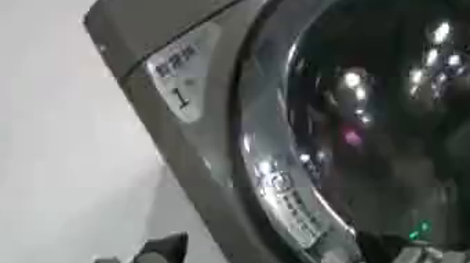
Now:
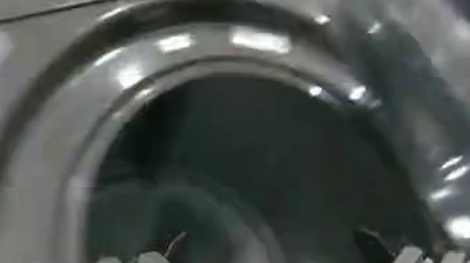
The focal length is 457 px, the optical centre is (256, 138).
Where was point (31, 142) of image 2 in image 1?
[249, 90]
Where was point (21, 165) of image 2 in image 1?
[247, 105]
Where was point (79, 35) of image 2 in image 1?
[260, 11]
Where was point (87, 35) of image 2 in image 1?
[265, 10]
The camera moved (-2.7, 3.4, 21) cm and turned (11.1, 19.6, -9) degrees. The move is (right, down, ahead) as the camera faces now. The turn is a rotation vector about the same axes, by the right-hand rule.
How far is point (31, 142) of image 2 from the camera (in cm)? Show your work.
Same point in image 1: (249, 90)
Lens distortion: small
Without the rotation = (249, 90) rotated by (-11.1, -19.6, 9) degrees = (87, 166)
Parallax in x = 87 - 31 = 56 px
Pixels from centre = 87 - 256 = -169 px
Depth = (focal length * move right - pixels from centre * move ahead) / parallax = (457 * (-2.7) - (-169) * 21) / 56 = (-1233.9 - (-3549)) / 56 = 2315.1 / 56 = 41.3 cm
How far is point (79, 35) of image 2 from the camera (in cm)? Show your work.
Same point in image 1: (260, 11)
Lens distortion: small
Without the rotation = (260, 11) rotated by (-11.1, -19.6, 9) degrees = (114, 89)
Parallax in y = 89 - 35 = 54 px
Pixels from centre = 89 - 138 = -49 px
Depth = (focal length * move down - pixels from centre * move ahead) / parallax = (457 * 3.4 - (-49) * 21) / 54 = (1553.8 - (-1029)) / 54 = 2582.8 / 54 = 47.8 cm
